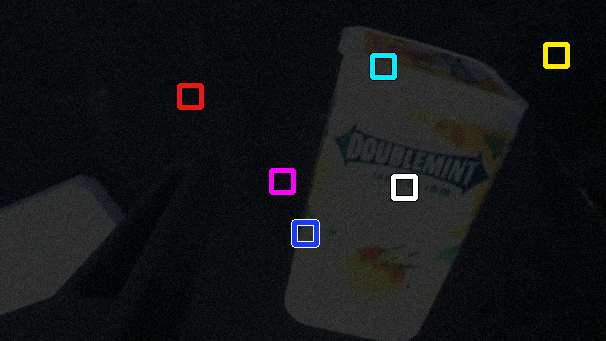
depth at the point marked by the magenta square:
14.8 centimeters
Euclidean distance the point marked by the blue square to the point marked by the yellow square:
8.7 centimeters
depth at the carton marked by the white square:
9.9 centimeters
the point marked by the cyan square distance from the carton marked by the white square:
2.8 centimeters
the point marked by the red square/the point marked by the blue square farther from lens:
The point marked by the red square
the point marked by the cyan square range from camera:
9.1 centimeters
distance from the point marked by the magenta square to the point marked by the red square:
3.9 centimeters
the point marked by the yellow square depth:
11.8 centimeters
